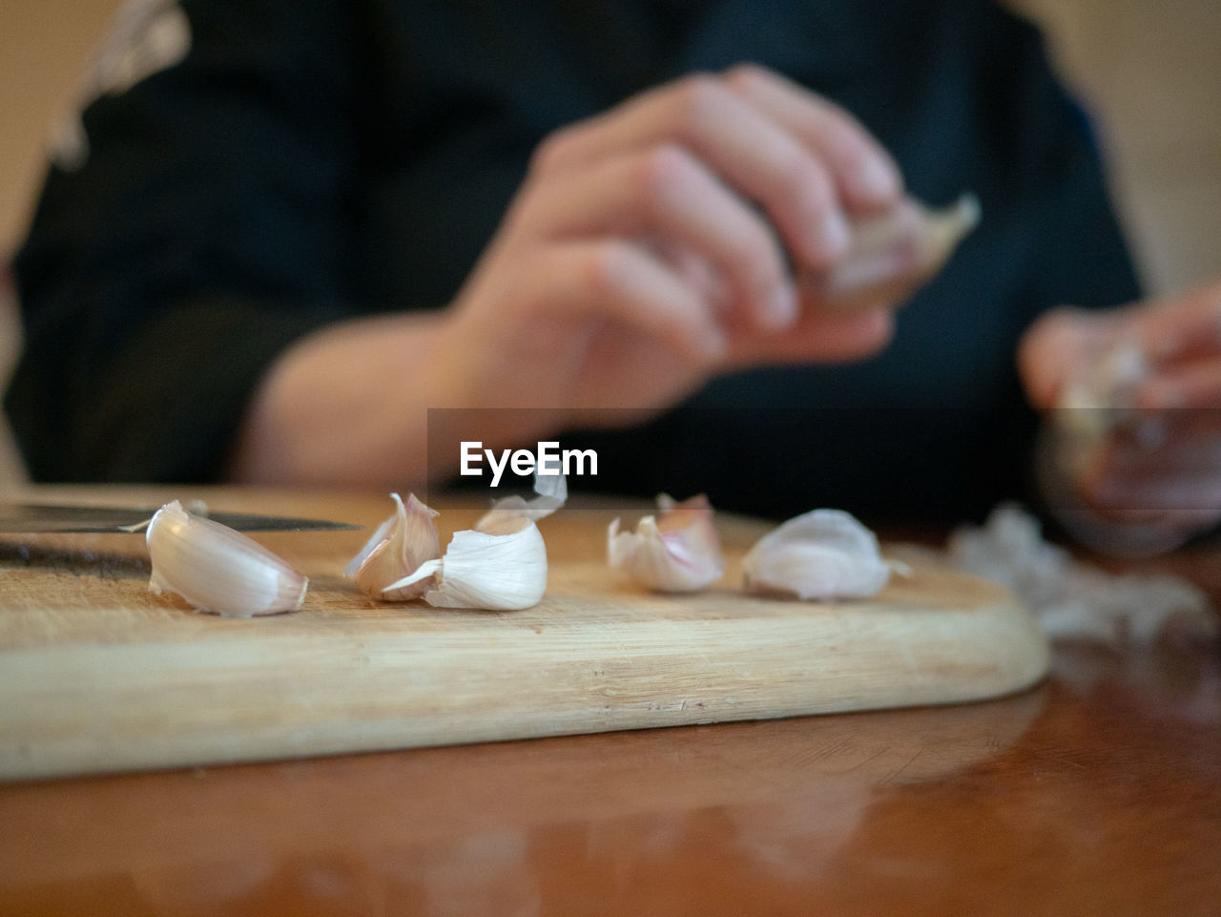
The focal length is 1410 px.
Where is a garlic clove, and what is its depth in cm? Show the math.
Location: (493, 557)
Edge pixels: (430, 603), (567, 496)
Size in the image = sqrt((567 - 430)^2 + (603 - 496)^2) = 174 px
True size: about 3.0 cm
Depth = focal length * true size / size in the image = 1410 * 3.0 / 174 = 24.3 cm
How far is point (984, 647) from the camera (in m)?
0.259
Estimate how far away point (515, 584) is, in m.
0.243
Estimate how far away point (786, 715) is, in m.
0.243
